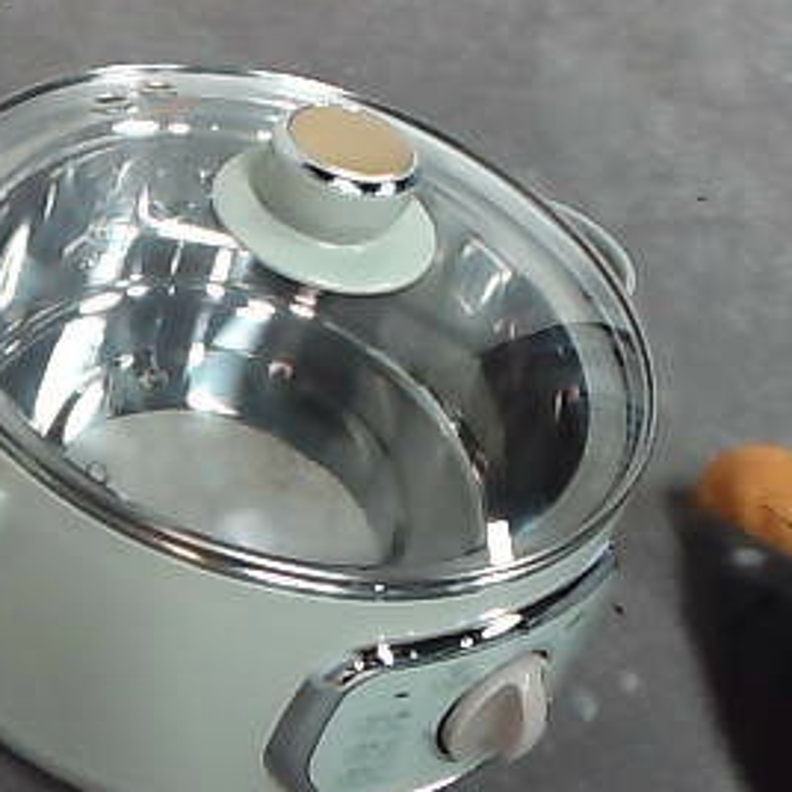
(1) If the lid were laid flat and centered on top of the knob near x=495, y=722, would it overhang the edges?
Solution: yes
(2) Which way in the image should the knob be dragged so it ends up nearer the lid, left or right?
Solution: left
(3) From the camera's view, does putting your hand on the left side of the knob and pushing move the knob toward the lid?
Solution: no
(4) If objects were handed over in order from the top of the image to the bottom, which of the knob or the lid would be handed over last?
Solution: the knob
(5) Which would take more copies to span the length of a table: the knob or the lid?
Solution: the knob
